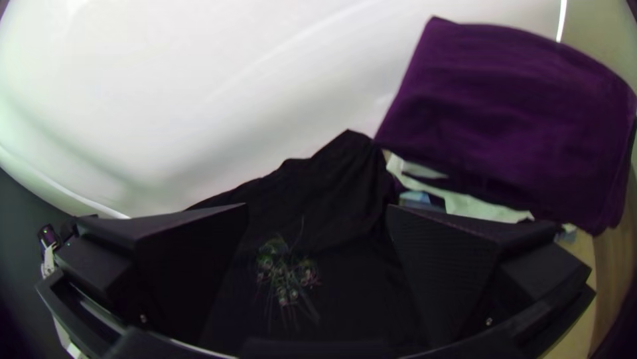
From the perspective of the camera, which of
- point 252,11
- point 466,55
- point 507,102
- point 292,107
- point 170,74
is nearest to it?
point 507,102

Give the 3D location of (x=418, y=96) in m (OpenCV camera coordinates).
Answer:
(0.095, -0.053, 0.199)

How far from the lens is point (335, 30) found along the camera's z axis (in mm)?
309

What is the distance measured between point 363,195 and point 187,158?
0.44m

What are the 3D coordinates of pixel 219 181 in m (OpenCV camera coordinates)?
(-0.290, 0.083, 0.616)

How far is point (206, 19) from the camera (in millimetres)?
256

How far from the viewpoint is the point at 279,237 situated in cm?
44.7

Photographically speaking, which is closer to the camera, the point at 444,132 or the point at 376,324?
the point at 444,132

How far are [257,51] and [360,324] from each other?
0.47 m

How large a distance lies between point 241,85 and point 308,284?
37.8 cm

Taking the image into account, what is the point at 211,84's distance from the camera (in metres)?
0.35

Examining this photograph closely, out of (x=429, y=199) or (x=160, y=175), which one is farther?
(x=160, y=175)

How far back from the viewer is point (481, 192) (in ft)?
0.58

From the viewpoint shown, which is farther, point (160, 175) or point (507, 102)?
point (160, 175)

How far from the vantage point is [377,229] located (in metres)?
0.36

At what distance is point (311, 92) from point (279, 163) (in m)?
0.23

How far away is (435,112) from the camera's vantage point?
0.613 ft

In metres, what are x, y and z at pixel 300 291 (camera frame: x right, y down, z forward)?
(-0.036, 0.263, 0.374)

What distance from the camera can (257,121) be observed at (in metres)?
0.45

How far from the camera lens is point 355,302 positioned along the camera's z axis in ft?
1.05

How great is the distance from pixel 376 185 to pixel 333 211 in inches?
3.68

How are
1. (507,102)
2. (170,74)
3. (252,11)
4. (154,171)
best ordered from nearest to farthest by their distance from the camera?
(507,102), (252,11), (170,74), (154,171)
